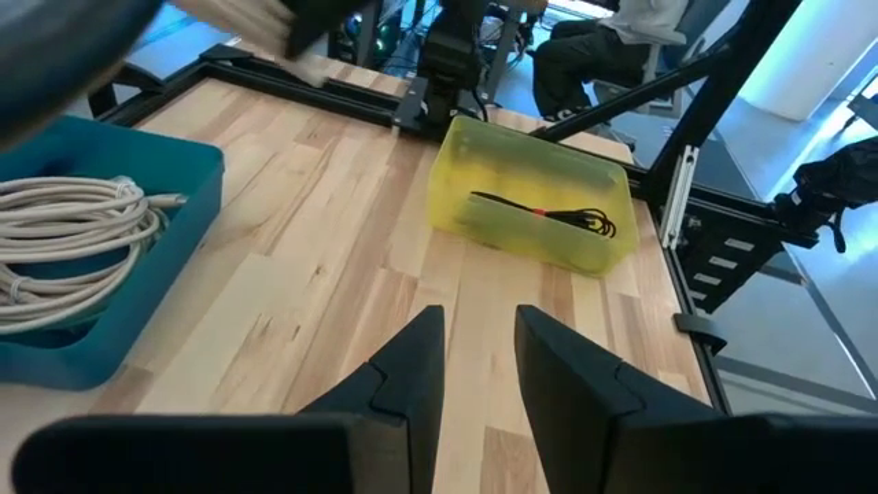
The end effector points straight at the blue tray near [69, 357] after shifting 25 cm left and 11 cm down.
The depth of the blue tray is 29 cm.
